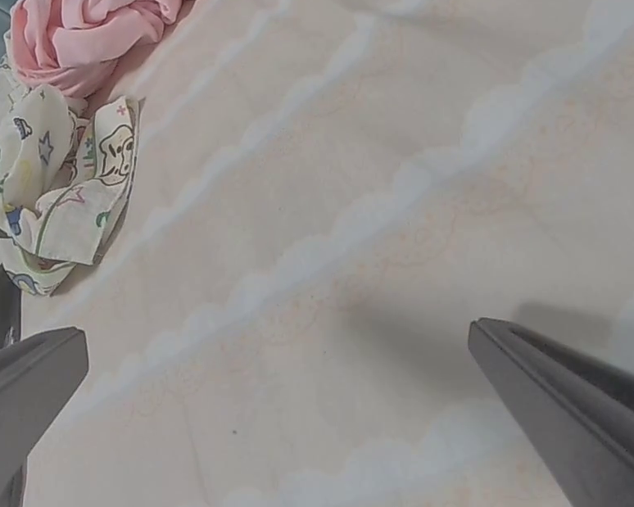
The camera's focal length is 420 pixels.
3D distance between pixel x=387, y=49 and pixel x=160, y=127	17.1 cm.
pixel x=604, y=19 depth estimate	11.2 cm.
pixel x=160, y=127 camera range	26.7 cm.
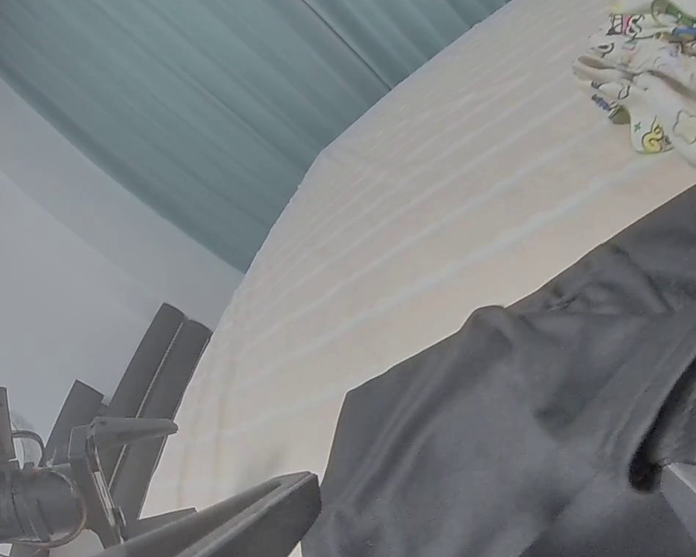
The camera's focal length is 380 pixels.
3D distance between pixel x=394, y=310 and pixel x=226, y=62	180.3 cm.
pixel x=226, y=62 depth estimate	168.9 cm.
pixel x=455, y=53 camera range	90.7 cm.
